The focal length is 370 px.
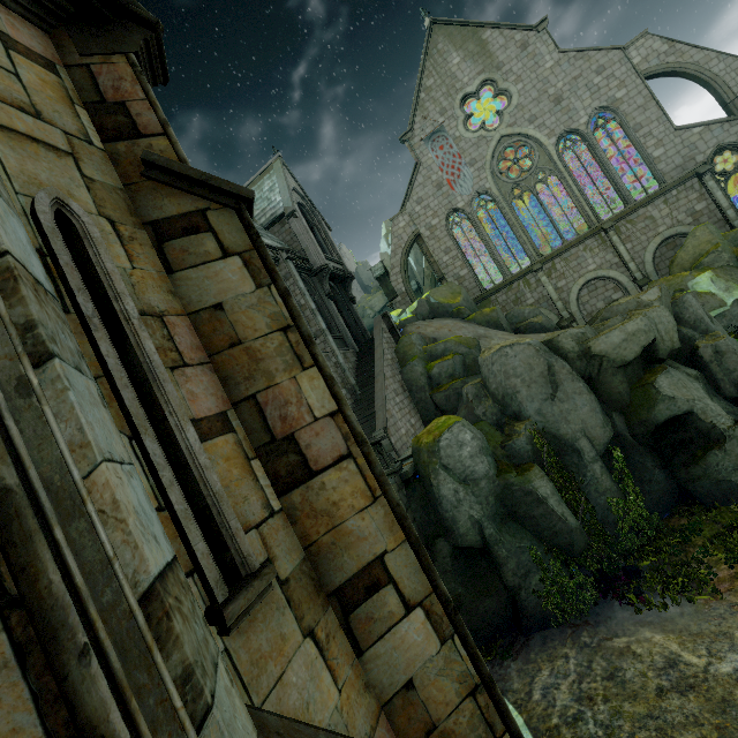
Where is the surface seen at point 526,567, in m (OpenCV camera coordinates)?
(4.96, 6.27, 11.62)

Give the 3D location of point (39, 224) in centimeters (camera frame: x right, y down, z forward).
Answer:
(-220, -97, 246)

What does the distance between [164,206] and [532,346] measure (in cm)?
1334

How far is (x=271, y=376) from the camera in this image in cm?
338

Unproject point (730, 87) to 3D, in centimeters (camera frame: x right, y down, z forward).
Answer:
(2191, -1708, 2236)

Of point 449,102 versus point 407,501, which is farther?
point 449,102

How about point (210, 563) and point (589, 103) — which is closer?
point (210, 563)

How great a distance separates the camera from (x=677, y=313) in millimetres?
15648

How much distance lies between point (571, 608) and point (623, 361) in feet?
27.9

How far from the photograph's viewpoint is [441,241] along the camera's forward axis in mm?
29344

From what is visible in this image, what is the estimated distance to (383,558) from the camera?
3281 millimetres

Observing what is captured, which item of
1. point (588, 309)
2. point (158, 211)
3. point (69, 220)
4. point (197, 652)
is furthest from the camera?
point (588, 309)

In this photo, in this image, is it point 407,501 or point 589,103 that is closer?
point 407,501

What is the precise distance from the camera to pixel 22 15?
3.36 m

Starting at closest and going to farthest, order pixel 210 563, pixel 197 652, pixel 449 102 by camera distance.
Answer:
pixel 197 652
pixel 210 563
pixel 449 102

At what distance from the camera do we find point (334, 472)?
3344 millimetres

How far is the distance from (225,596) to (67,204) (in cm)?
296

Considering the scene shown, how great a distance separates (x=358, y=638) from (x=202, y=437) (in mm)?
2083

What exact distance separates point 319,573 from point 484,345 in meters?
19.7

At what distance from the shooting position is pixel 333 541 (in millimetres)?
3184

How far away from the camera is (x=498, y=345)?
14.7 m

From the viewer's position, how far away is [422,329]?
23516 millimetres

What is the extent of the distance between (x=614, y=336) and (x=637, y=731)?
1111 centimetres
